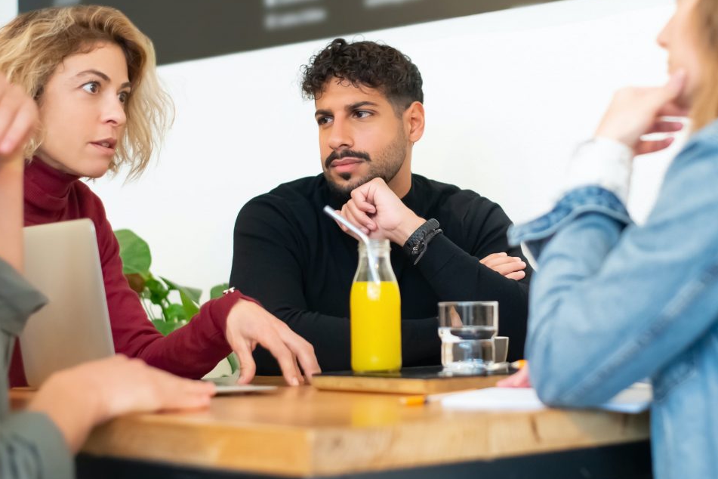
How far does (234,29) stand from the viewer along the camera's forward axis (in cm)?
330

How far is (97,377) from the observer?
1.03 metres

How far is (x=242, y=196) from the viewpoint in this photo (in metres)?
3.26

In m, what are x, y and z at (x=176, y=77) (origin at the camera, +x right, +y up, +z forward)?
(-0.56, 0.50, 3.43)

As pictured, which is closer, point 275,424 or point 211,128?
point 275,424

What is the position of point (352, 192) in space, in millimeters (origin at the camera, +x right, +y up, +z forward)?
(-14, 101, 2353)

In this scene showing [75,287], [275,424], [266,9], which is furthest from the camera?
[266,9]

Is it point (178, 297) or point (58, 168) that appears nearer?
point (58, 168)

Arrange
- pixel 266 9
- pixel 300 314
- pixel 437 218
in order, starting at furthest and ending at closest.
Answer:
pixel 266 9 > pixel 437 218 > pixel 300 314

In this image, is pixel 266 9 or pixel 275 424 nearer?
pixel 275 424

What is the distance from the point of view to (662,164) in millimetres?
2369

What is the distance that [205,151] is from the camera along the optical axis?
3358 mm

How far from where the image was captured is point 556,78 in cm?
255

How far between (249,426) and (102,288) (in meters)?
0.69

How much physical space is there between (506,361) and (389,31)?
1295mm

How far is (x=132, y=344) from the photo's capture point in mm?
1927

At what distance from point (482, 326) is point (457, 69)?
131 cm

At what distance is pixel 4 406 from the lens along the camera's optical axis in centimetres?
97

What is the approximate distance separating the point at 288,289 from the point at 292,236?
198 millimetres

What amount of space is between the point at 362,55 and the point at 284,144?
606mm

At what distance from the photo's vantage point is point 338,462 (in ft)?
2.80

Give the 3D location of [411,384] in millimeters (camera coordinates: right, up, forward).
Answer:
(66, -180, 1371)

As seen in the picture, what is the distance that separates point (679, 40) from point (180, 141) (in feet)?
8.07
